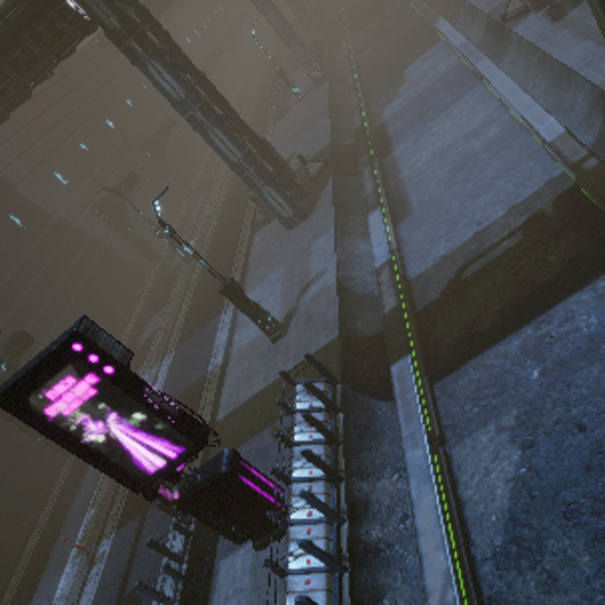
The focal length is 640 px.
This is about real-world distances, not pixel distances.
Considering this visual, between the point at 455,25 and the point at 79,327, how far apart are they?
3496 cm

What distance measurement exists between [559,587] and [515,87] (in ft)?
64.7

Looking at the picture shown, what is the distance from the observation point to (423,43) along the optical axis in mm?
42155

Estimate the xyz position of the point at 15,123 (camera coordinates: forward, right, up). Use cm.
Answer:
(4209, -1591, 993)

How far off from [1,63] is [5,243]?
10985 millimetres

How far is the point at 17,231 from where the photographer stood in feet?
119

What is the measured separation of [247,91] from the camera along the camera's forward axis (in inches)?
3072

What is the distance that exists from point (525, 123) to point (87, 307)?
24.3 meters

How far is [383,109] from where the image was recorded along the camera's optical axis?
123 ft

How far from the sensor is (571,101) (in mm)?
20817

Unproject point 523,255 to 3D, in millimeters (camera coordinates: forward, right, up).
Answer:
(17086, 6131, 1284)

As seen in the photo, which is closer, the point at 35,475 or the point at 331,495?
the point at 331,495

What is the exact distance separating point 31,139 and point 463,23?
26.0 m

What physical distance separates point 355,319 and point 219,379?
576 cm

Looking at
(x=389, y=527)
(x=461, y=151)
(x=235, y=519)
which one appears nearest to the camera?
(x=389, y=527)

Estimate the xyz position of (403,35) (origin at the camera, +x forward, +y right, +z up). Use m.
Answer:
(47.94, 7.67, 18.88)

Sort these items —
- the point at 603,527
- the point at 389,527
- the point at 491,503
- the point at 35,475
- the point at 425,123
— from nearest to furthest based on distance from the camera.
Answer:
1. the point at 603,527
2. the point at 491,503
3. the point at 389,527
4. the point at 35,475
5. the point at 425,123

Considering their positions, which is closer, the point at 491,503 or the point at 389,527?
the point at 491,503

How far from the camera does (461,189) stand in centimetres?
2288

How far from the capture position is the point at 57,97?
4820 centimetres

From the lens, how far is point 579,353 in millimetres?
12882

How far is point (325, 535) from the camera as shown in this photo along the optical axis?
487 inches

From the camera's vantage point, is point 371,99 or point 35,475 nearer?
point 35,475
